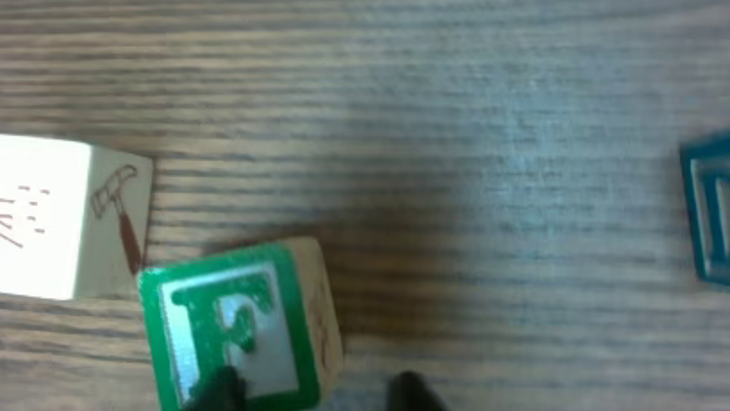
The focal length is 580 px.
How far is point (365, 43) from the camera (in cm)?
13.6
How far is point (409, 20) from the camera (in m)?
0.135
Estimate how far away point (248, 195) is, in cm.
13.7
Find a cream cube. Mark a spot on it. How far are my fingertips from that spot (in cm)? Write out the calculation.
Where the fingertips would meet: pixel (330, 399), depth ≈ 9.5 cm
Cream cube: pixel (49, 197), depth ≈ 11.1 cm
Forward = object depth - fingertip depth = 11.1 - 9.5 = 1.6 cm
Right of the fingertips ≈ -5.4 cm
Down from the fingertips ≈ -3.3 cm
Straight-line distance = sqrt(forward^2 + right^2 + down^2) = sqrt(1.6^2 + (-5.4)^2 + (-3.3)^2) = 6.5 cm
